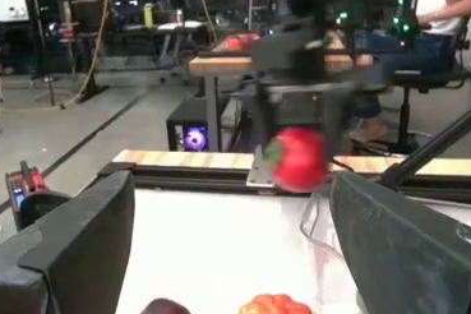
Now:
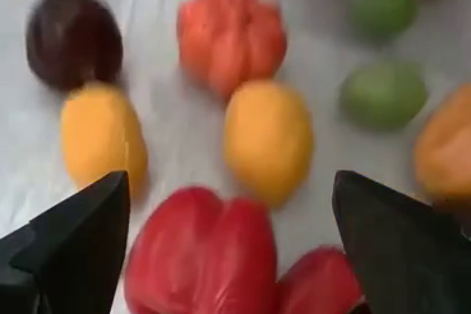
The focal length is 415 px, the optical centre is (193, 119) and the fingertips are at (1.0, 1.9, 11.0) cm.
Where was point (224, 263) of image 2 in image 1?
out of view
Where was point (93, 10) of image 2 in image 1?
[181, 312]
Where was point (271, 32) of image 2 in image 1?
out of view
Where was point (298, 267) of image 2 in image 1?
out of view
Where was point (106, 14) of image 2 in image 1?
out of view
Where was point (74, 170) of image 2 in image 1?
out of view
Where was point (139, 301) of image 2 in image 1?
out of view
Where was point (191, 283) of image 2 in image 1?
out of view
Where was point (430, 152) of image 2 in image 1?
out of view
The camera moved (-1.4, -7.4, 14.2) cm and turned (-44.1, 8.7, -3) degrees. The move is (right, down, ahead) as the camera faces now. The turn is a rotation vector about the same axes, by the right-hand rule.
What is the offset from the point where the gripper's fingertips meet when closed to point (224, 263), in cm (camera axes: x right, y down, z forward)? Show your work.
Match in image 1: out of view, so can't triangulate
Depth by eye ≈ 19.0 cm
Right of the camera = (x - centre x) · depth / focal length = (224 - 193) · 19.0 / 415 = 1.4 cm
Down from the camera = (y - centre y) · depth / focal length = (263 - 119) · 19.0 / 415 = 6.6 cm
Offset = (right, down, depth) - fingertips = (1.4, 6.6, 19.0) - (1.0, 1.9, 11.0) = (0.4, 4.7, 8.0) cm
Between the fingers? no
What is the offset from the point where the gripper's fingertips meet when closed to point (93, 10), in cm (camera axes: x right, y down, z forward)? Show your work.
Match in image 1: (181, 312)
Lens distortion: small, but the point shifts too little to triangulate reliably
Depth by eye ≈ 27.2 cm
Right of the camera = (x - centre x) · depth / focal length = (93 - 193) · 27.2 / 415 = -6.6 cm
Down from the camera = (y - centre y) · depth / focal length = (10 - 119) · 27.2 / 415 = -7.1 cm
Offset = (right, down, depth) - fingertips = (-6.6, -7.1, 27.2) - (1.0, 1.9, 11.0) = (-7.6, -9.0, 16.2) cm
Between the fingers? no
